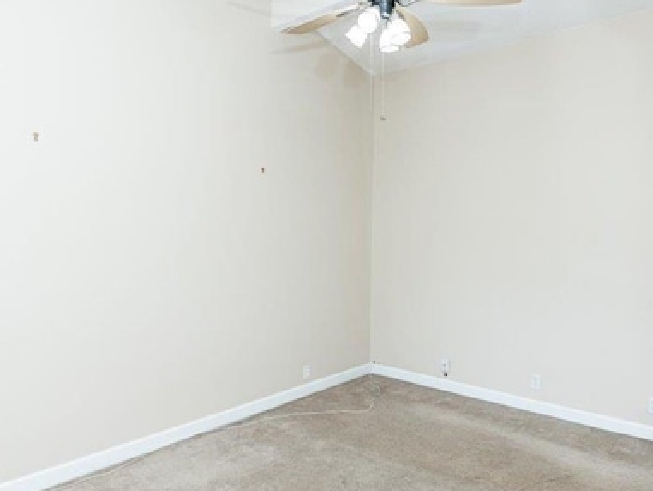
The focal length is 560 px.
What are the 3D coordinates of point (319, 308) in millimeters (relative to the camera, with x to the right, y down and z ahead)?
(-63, 561, 5059)

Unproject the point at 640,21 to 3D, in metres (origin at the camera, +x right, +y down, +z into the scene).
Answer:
(2.22, -1.59, 3.93)

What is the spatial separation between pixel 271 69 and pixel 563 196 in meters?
2.52

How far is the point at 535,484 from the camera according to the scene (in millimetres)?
3312

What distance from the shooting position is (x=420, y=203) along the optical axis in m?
5.24

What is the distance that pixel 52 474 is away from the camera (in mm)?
3291

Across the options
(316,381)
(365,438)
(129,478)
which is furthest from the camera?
(316,381)

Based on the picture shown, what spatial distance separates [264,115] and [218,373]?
204cm

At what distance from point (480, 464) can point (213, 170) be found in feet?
8.89

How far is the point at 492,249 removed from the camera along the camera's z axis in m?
4.77

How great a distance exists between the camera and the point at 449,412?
4538 millimetres

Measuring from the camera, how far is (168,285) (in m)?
3.87

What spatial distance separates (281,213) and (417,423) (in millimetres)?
1971

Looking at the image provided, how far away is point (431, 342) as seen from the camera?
205 inches

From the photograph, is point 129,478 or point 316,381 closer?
point 129,478

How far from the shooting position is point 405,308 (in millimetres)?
5400

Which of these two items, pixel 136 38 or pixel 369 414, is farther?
pixel 369 414

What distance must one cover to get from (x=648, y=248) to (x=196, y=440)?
3.46 m

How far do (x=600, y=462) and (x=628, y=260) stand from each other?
142cm

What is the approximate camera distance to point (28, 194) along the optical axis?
10.4 ft

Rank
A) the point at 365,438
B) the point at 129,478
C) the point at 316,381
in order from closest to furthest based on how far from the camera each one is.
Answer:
the point at 129,478 < the point at 365,438 < the point at 316,381

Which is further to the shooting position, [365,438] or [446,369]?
[446,369]

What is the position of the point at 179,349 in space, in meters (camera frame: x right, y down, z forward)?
(-1.04, 0.73, 3.95)
